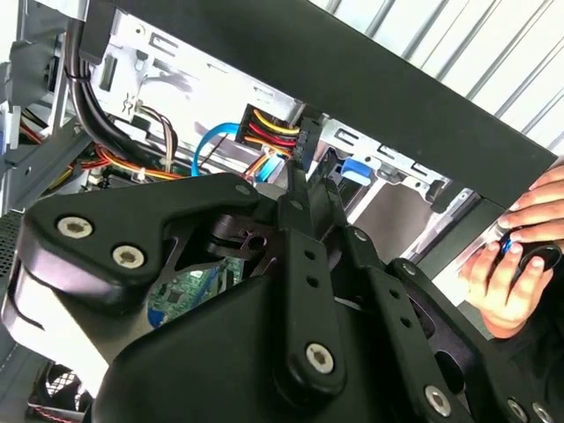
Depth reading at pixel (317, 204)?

152 millimeters

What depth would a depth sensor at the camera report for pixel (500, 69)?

324 millimeters

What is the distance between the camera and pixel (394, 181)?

202 millimeters

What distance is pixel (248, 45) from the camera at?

144 millimeters

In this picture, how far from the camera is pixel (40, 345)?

75 millimeters

